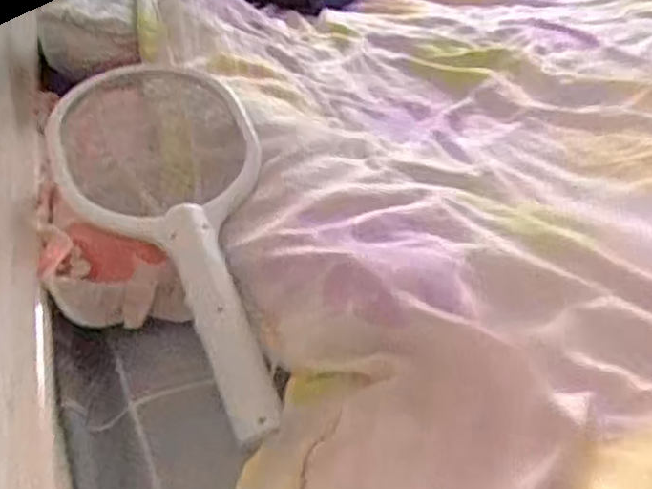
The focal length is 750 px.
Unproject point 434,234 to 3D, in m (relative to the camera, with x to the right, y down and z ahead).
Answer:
(0.089, -0.008, 0.610)

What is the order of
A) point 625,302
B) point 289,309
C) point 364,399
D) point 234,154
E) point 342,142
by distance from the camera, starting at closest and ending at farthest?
1. point 364,399
2. point 289,309
3. point 625,302
4. point 234,154
5. point 342,142

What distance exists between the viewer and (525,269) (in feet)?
2.01

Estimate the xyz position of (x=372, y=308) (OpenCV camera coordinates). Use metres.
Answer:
(0.032, 0.045, 0.519)

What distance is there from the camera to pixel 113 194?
637 millimetres

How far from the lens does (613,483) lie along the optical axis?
0.47m

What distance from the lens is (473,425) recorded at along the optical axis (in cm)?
48.2

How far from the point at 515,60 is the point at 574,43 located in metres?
0.13

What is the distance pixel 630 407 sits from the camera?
1.747 feet

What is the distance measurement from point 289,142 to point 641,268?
0.34m

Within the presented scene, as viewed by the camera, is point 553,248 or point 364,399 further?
point 553,248

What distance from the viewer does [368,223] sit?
62.2 cm

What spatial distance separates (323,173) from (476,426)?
0.30 metres

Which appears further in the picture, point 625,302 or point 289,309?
point 625,302

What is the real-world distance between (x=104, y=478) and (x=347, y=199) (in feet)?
1.00

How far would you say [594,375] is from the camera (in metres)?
0.55

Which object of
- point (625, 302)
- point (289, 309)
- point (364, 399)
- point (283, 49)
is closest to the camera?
point (364, 399)

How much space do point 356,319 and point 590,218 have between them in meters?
0.34

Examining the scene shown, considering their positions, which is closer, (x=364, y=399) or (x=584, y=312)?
(x=364, y=399)

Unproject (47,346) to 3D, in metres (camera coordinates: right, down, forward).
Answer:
(-0.204, 0.074, 0.548)

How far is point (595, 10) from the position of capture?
1.40 metres

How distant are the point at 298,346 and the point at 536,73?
693 millimetres

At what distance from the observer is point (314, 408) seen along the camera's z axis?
0.51 metres
